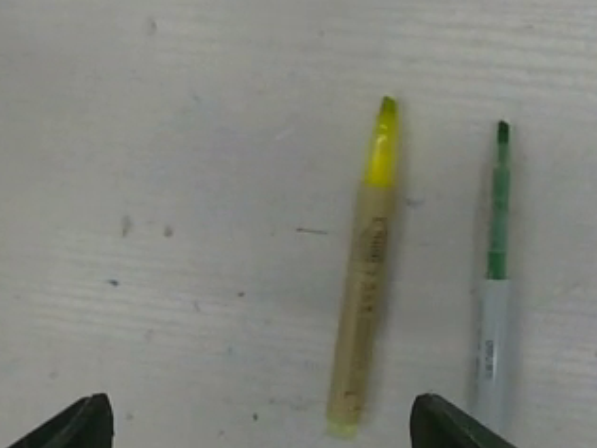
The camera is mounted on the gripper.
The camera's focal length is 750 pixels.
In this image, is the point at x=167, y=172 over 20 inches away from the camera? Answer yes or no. no
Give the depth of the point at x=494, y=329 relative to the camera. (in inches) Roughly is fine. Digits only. 9
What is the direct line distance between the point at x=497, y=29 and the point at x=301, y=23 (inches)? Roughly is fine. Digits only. 2
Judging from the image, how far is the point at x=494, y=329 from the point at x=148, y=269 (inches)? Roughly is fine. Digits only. 4
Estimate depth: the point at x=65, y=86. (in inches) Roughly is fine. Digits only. 10
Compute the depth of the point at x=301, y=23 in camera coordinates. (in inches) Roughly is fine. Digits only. 9
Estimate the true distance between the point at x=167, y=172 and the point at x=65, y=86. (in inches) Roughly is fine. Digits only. 2
